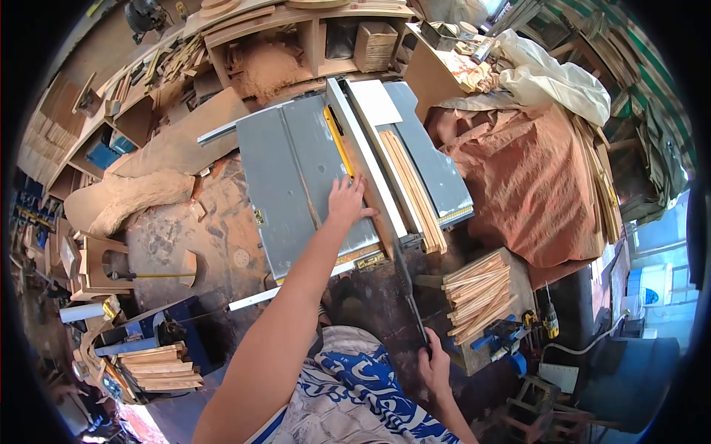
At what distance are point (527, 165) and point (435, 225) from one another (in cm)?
65.4

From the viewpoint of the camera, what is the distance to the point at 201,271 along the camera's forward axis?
1.39 metres

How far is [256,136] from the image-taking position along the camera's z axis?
2.129ft

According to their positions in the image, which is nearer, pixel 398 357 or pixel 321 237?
pixel 321 237

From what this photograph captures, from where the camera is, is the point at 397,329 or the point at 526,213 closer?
the point at 526,213

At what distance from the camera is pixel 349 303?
0.93 m

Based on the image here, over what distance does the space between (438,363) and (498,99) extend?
3.695ft

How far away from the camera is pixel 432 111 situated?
113.5 centimetres

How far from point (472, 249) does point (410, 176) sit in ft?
4.66

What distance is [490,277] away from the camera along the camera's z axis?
1.05m

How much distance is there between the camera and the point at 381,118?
677 mm

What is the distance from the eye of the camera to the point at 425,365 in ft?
1.41

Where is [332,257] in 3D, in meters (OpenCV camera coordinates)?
(-0.047, 0.047, 0.423)

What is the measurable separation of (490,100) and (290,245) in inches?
42.86

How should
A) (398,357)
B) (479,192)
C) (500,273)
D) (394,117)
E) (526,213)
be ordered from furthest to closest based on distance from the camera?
(398,357) > (479,192) > (500,273) > (526,213) > (394,117)

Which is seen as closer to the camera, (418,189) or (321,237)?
(321,237)

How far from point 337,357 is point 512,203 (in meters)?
1.06

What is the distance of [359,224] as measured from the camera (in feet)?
2.08

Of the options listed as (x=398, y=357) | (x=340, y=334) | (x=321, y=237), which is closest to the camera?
(x=321, y=237)

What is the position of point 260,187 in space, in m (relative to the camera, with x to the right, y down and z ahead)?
(-0.289, -0.133, 0.622)

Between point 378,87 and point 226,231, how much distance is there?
1.37m

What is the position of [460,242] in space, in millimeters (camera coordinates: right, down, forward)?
(820, 81, 1703)

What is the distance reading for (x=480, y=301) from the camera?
101.0 cm
